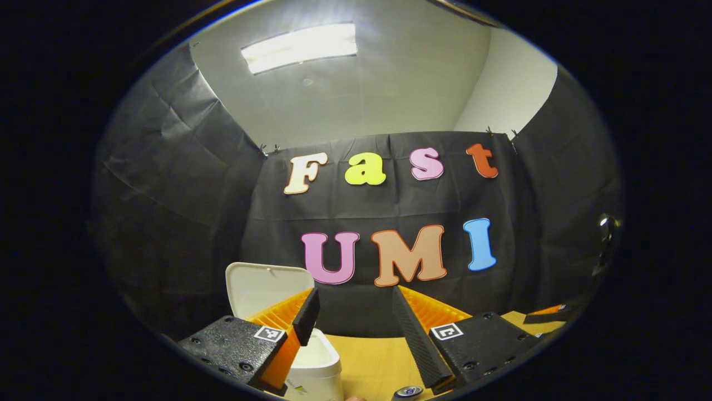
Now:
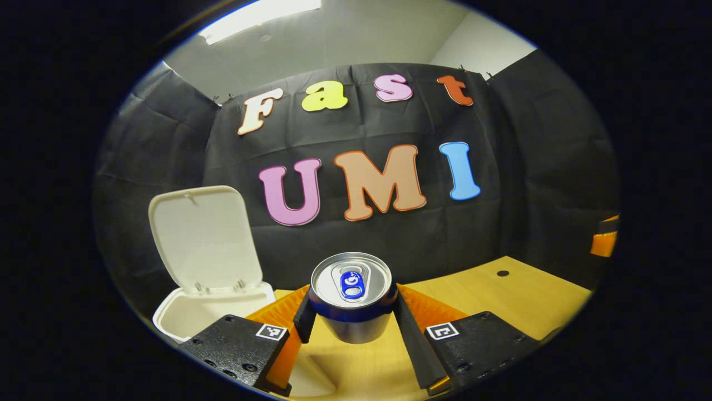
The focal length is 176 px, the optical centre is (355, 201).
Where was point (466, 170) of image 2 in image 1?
[485, 244]
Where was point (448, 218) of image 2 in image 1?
[464, 285]
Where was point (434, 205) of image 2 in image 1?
[453, 275]
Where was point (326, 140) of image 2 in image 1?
[365, 216]
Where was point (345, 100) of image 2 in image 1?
[383, 176]
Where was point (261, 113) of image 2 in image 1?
[307, 177]
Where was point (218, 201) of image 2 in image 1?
[294, 277]
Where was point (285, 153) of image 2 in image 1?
[327, 223]
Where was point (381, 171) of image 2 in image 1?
[410, 248]
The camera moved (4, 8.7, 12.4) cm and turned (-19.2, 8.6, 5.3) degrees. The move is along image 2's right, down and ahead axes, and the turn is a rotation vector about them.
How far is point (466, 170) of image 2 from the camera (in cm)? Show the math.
In image 1: (485, 244)
Lens distortion: too large to triangulate
Estimated depth ~ 64.5 cm
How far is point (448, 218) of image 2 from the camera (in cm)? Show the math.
In image 1: (464, 285)
Lens distortion: too large to triangulate
Estimated depth ~ 66.0 cm
